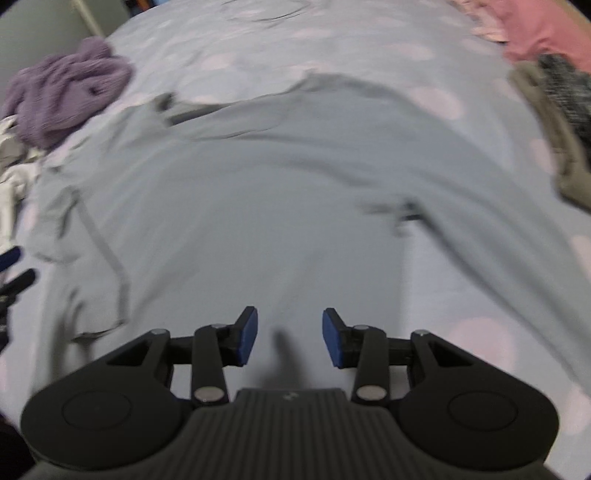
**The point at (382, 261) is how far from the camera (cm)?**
~21.4 centimetres

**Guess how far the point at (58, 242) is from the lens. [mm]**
~289 millimetres

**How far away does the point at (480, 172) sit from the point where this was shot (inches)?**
~9.1 inches

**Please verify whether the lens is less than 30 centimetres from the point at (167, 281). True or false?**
true

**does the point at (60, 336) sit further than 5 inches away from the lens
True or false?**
true

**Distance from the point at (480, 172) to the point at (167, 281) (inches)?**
~12.9 inches

